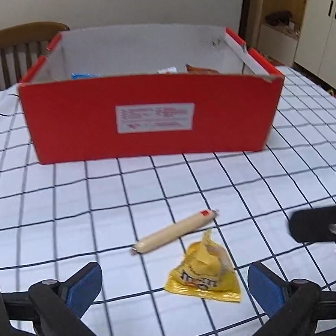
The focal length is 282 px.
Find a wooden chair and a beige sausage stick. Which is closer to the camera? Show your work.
Wooden chair: at (13, 50), depth ≈ 85.7 cm
Beige sausage stick: at (175, 235), depth ≈ 25.2 cm
Depths: 25.2 < 85.7
Answer: beige sausage stick
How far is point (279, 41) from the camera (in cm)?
237.8
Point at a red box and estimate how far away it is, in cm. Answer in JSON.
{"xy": [148, 120], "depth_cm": 29.0}
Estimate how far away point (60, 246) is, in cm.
24.2
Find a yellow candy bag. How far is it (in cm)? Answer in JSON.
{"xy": [203, 275], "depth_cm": 19.7}
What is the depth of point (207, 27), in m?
0.402
